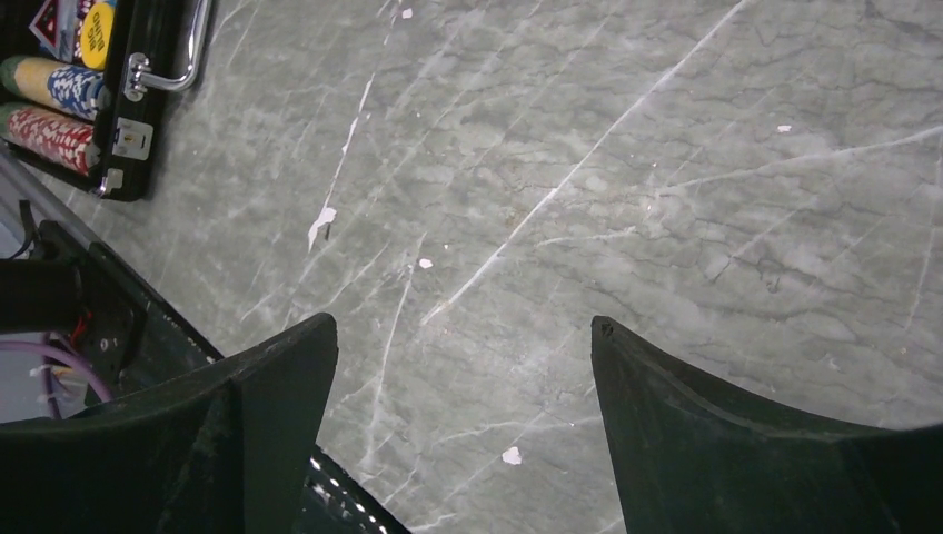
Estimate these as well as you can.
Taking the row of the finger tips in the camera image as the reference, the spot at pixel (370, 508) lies below it.
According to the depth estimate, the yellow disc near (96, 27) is 36.8 centimetres from the camera.
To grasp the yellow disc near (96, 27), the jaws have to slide left.
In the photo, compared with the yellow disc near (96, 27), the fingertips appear lower.
